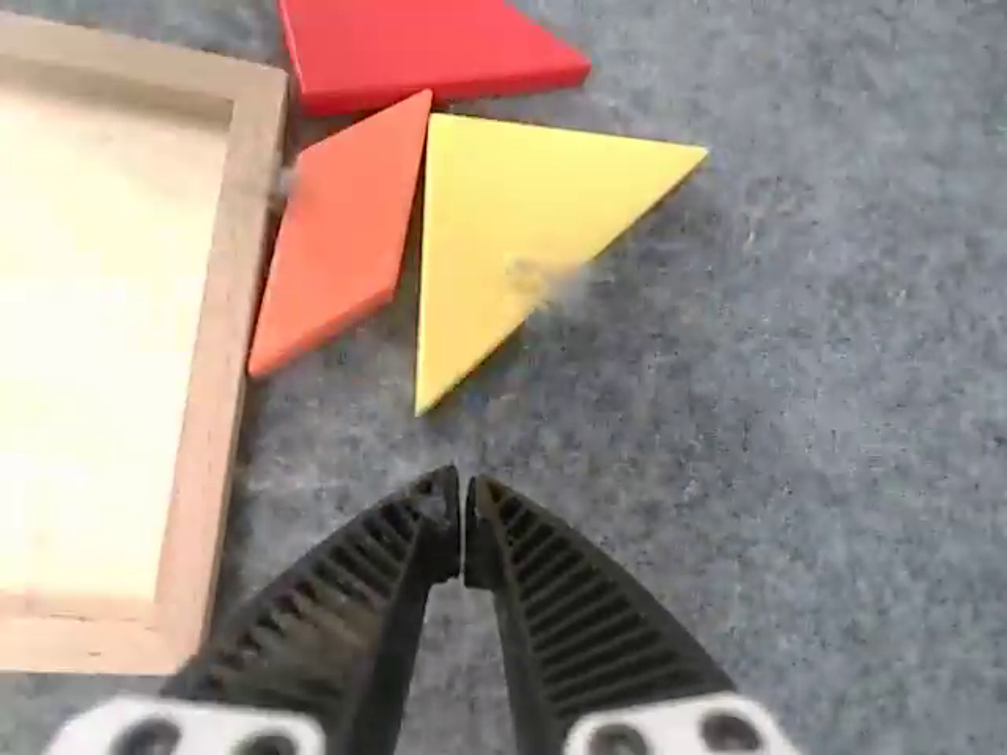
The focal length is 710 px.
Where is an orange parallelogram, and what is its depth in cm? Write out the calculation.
Location: (339, 228)
Edge pixels: (282, 221), (403, 250)
Size in the image = sqrt((403 - 282)**2 + (250 - 221)**2) = 124 px
True size ~ 2.5 cm
Depth = focal length * true size / size in the image = 710 * 2.5 / 124 = 14.3 cm
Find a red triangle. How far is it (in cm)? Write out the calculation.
Location: (417, 47)
Edge pixels: (290, 58), (584, 58)
Size in the image = 584 - 290 = 294 px
True size ~ 6.8 cm
Depth = focal length * true size / size in the image = 710 * 6.8 / 294 = 16.4 cm
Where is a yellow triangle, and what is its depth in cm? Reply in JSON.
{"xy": [504, 236], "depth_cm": 15.2}
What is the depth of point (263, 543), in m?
0.141
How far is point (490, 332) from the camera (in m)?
0.147
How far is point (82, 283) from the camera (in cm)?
13.8
